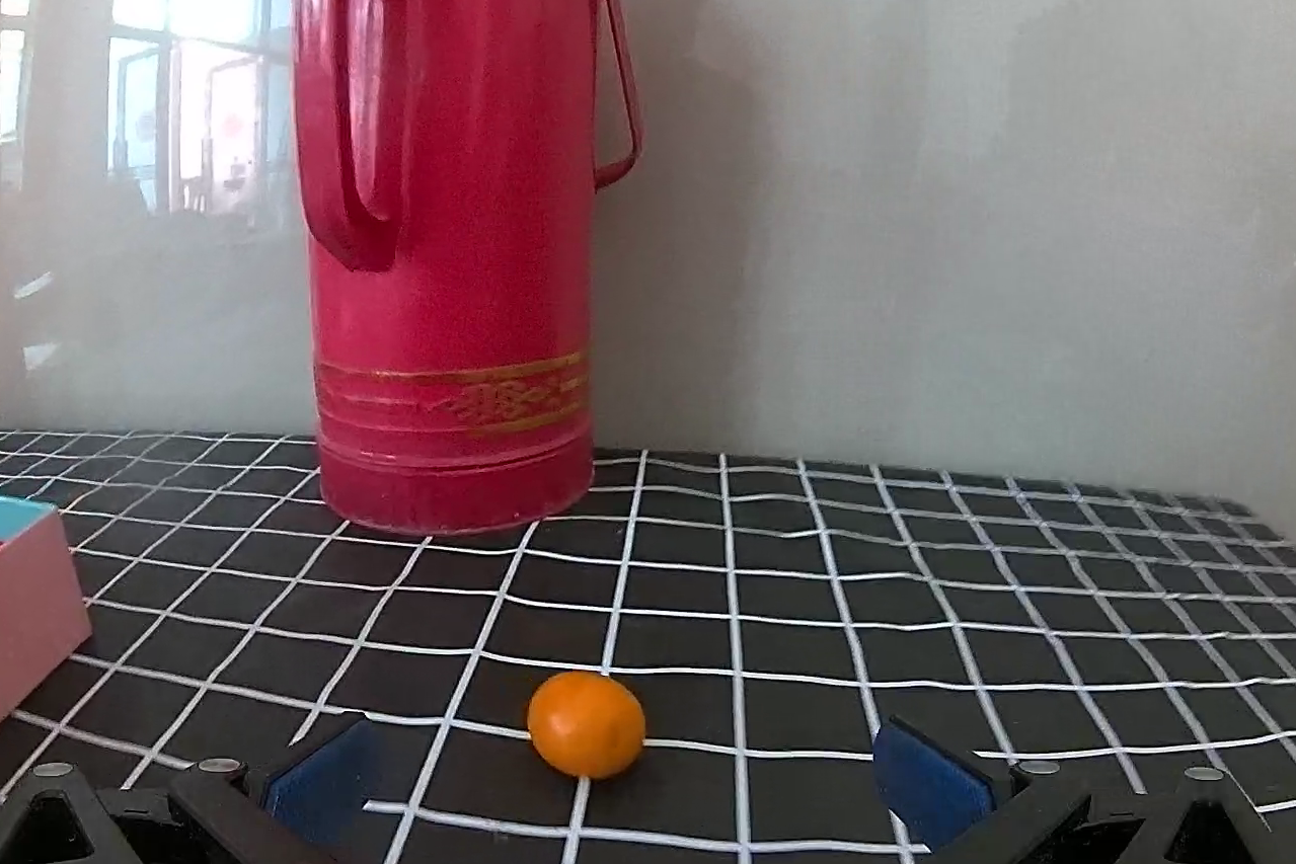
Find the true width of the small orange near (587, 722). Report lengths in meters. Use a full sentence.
The real-world width of the small orange near (587, 722) is close to 0.032 meters.
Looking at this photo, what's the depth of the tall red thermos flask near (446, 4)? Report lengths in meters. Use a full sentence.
The distance from the camera to the tall red thermos flask near (446, 4) is 0.238 meters.
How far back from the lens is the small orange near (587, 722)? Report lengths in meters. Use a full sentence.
The small orange near (587, 722) is at a depth of 0.196 meters.
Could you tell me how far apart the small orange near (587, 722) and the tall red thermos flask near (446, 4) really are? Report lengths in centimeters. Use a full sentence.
The distance from the small orange near (587, 722) to the tall red thermos flask near (446, 4) is 26.9 centimeters.
